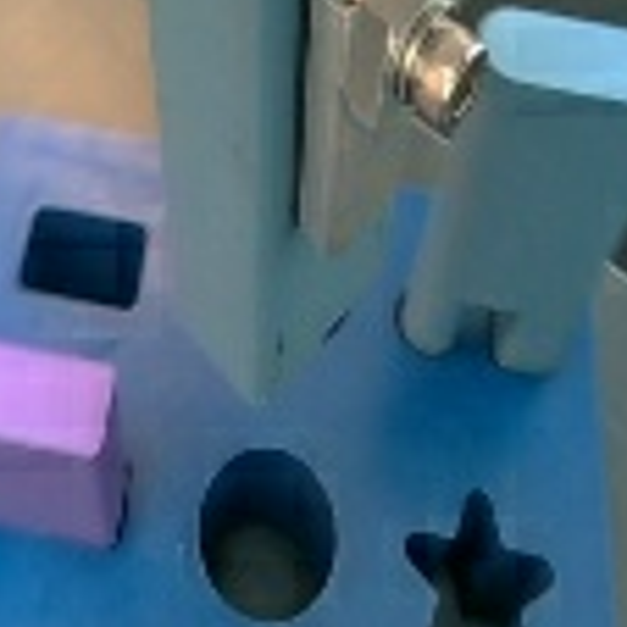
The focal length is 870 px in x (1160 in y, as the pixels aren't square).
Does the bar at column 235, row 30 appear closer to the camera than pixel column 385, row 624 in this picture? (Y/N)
Y
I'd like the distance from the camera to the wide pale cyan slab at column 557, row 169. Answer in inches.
The wide pale cyan slab at column 557, row 169 sits about 9.3 inches away.
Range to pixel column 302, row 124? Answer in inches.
I'd say 5.3 inches.
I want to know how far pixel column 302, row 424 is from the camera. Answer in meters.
The camera is 0.283 meters from pixel column 302, row 424.
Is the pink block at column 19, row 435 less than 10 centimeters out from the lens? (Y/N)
N
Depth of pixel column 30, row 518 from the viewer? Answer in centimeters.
Depth: 24.8 centimeters.
